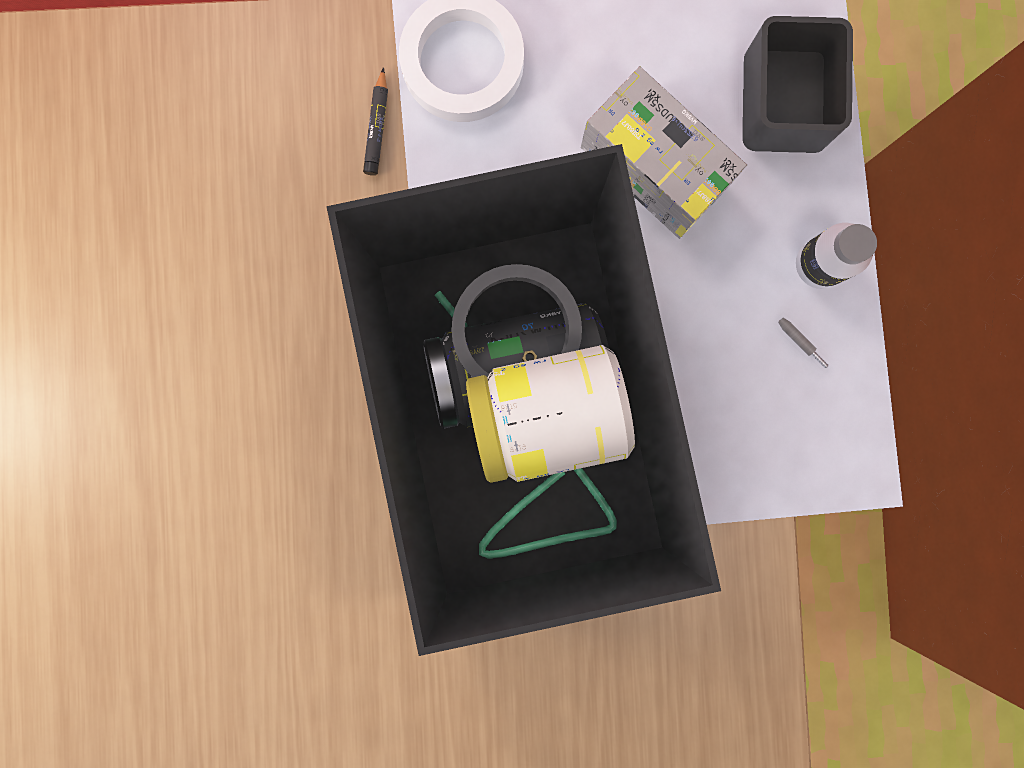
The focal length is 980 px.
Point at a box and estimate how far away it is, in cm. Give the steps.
Location: (663, 151)
Edge pixels: (605, 102), (713, 202)
Size in pixels = √((713 - 605)² + (202 - 102)²) = 147 px
True size ≈ 12.0 cm
Depth = focal length · true size / size in pixels = 980 · 12.0 / 147 = 80.0 cm
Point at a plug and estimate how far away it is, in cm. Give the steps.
Location: (800, 340)
Edge pixels: (780, 319), (826, 366)
Size in pixels = √((826 - 780)² + (366 - 319)²) = 66 px
True size ≈ 5.8 cm
Depth = focal length · true size / size in pixels = 980 · 5.8 / 66 = 86.1 cm
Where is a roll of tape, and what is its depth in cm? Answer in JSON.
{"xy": [514, 275], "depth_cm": 71.3}
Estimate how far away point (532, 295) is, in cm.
86.5
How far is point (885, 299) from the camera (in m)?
1.535
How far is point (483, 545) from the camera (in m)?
0.847
